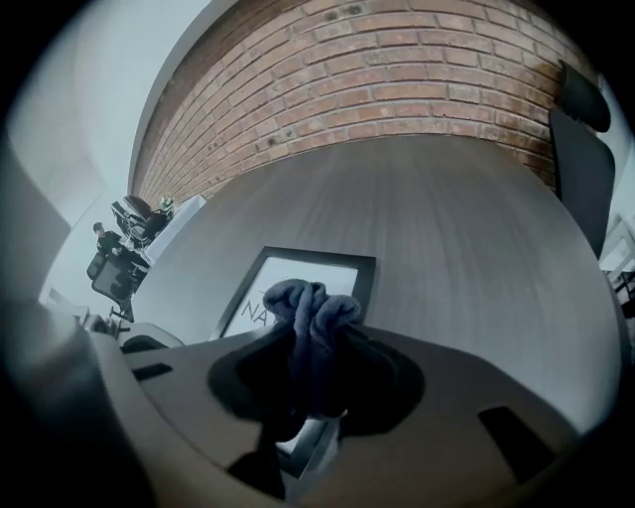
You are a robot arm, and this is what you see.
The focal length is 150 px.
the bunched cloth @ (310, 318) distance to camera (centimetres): 9.2
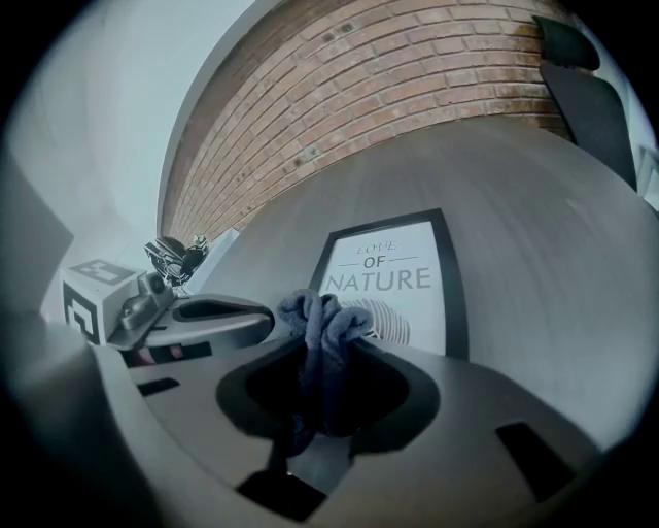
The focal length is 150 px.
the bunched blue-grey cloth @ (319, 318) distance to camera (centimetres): 10.2
